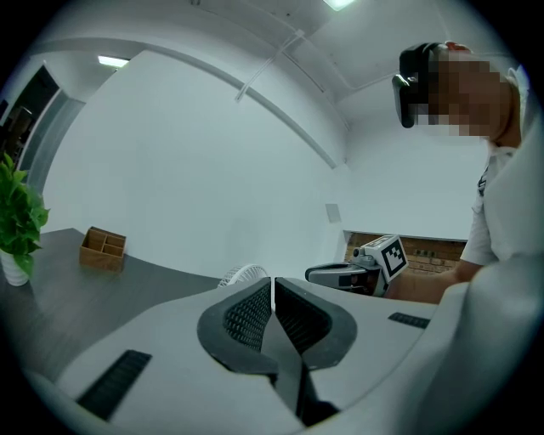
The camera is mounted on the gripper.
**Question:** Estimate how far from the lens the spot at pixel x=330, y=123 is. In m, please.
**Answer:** Depth: 1.32 m.

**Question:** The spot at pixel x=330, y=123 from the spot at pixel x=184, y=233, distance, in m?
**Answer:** Around 1.88 m.

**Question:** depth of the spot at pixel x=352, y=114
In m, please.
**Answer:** About 1.41 m.

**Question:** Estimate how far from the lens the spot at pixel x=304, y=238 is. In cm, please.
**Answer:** Looks like 116 cm.

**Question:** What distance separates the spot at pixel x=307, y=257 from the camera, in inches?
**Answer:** Depth: 47 in.

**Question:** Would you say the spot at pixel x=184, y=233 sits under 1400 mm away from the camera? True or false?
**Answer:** True

